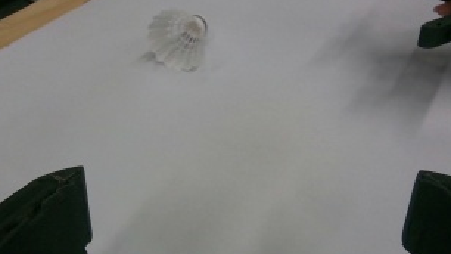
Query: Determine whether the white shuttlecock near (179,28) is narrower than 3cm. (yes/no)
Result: No
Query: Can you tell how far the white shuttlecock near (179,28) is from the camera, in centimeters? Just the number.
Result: 36.5
